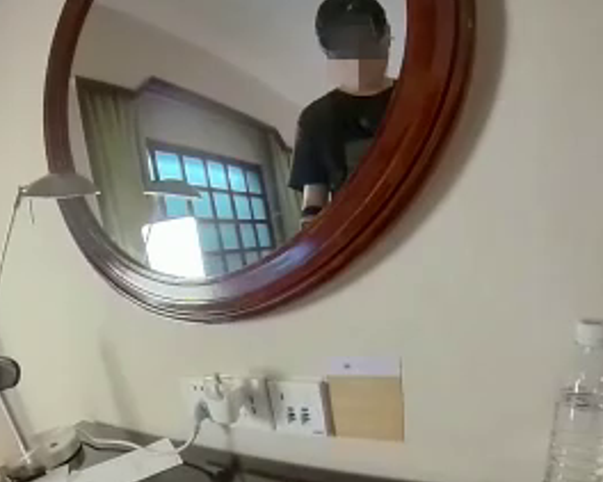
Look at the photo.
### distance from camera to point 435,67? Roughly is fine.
About 36 centimeters

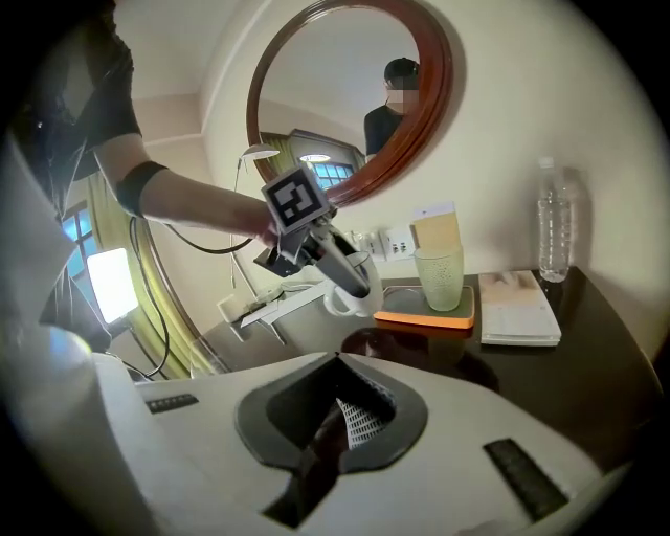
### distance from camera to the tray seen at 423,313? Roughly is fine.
About 24 centimeters

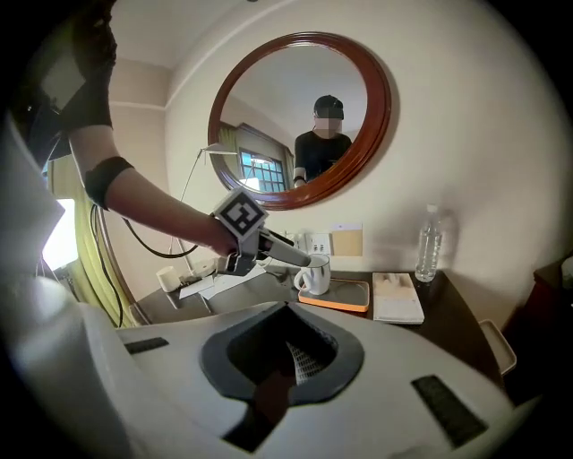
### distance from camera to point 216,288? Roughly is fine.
About 47 centimeters

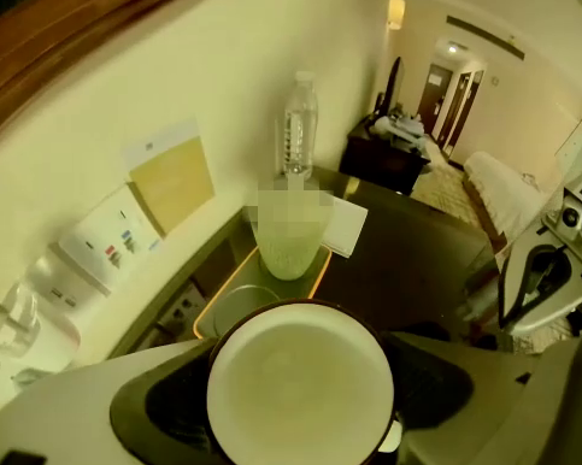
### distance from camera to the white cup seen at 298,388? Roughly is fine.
About 8 centimeters

